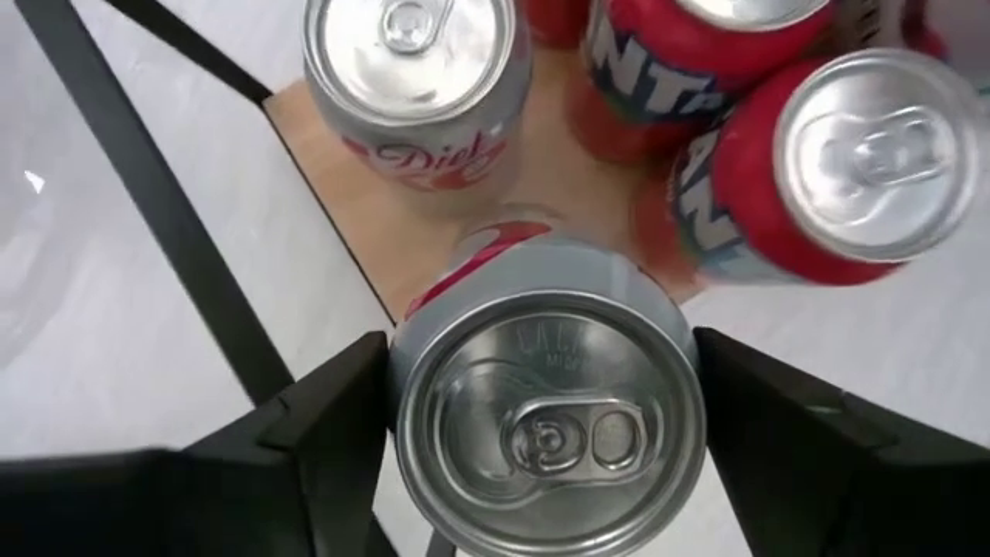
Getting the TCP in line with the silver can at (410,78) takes 3.2 cm left and 5.9 cm up.
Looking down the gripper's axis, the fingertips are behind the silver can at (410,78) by 4.7 cm.
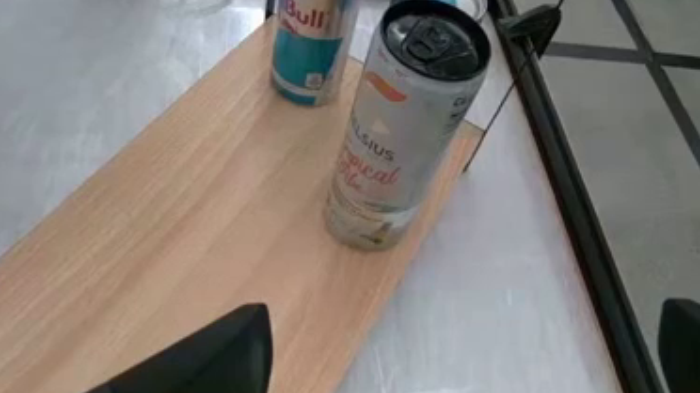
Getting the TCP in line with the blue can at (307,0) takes 6.7 cm left and 6.0 cm up.
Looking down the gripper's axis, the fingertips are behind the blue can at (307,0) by 29.3 cm.
